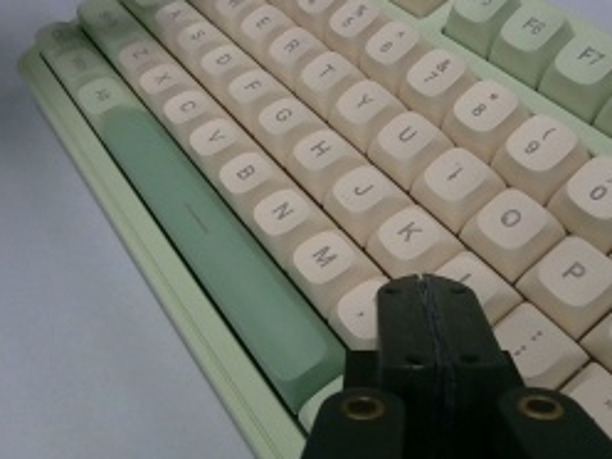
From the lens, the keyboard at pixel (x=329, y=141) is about 6 inches away.
